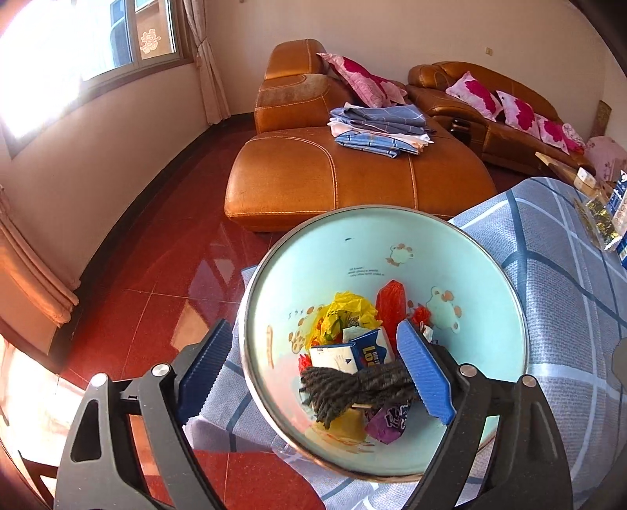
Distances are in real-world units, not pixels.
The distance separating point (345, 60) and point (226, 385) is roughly 147 cm.
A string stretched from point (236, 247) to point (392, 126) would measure 81 cm.
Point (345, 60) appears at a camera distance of 99 cm.
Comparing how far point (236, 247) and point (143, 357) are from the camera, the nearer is point (143, 357).
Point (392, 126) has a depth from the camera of 76 cm.
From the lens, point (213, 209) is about 123 cm away.
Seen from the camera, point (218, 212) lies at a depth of 121 cm.
